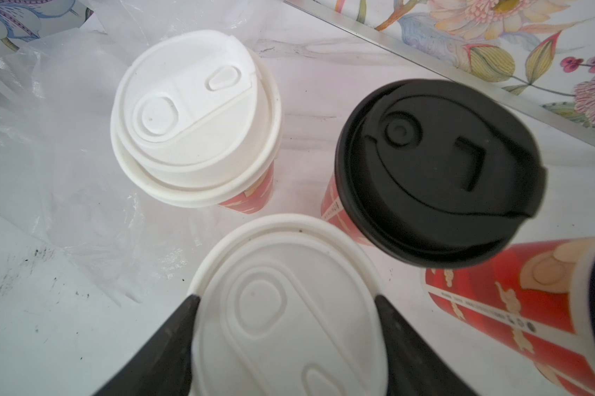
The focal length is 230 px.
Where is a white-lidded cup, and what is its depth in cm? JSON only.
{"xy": [197, 117], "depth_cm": 10.7}
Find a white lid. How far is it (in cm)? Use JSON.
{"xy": [288, 335], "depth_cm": 8.3}
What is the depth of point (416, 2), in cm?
31.1
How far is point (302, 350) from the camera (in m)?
0.081
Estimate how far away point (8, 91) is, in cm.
22.9
